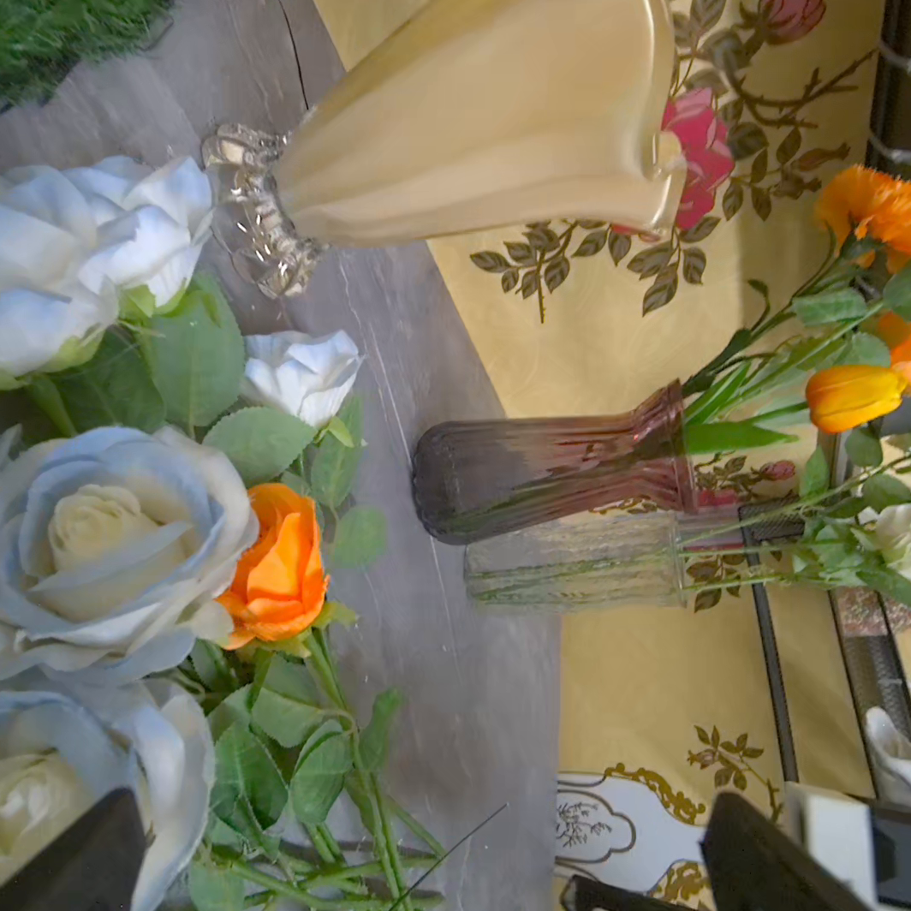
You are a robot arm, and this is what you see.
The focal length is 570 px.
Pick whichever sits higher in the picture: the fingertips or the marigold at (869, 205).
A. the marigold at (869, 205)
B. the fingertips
A. the marigold at (869, 205)
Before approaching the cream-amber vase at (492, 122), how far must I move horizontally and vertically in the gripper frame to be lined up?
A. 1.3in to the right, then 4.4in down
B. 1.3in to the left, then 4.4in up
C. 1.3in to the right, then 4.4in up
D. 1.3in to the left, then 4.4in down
C. 1.3in to the right, then 4.4in up
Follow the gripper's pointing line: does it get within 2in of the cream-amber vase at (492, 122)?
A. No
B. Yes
A. No
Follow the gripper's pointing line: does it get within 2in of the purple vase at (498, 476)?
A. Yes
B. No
B. No
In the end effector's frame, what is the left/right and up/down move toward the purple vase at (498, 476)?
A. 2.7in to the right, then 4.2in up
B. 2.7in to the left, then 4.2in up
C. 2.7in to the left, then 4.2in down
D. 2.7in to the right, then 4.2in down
D. 2.7in to the right, then 4.2in down
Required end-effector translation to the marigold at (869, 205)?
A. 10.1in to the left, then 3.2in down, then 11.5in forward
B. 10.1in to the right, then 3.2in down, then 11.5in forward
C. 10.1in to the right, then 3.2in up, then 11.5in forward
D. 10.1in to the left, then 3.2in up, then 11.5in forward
C. 10.1in to the right, then 3.2in up, then 11.5in forward
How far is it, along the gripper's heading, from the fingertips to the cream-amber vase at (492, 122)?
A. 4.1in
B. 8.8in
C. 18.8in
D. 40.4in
B. 8.8in
